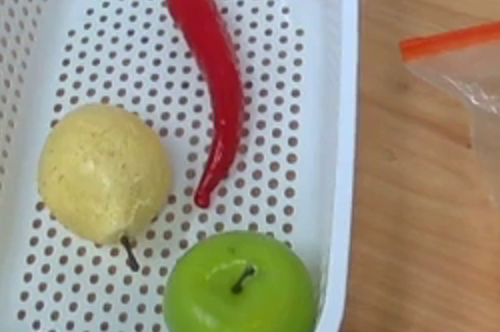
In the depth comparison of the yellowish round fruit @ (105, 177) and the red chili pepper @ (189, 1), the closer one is the yellowish round fruit.
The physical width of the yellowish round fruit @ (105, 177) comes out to 77 mm.
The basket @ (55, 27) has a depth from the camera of 537 mm.
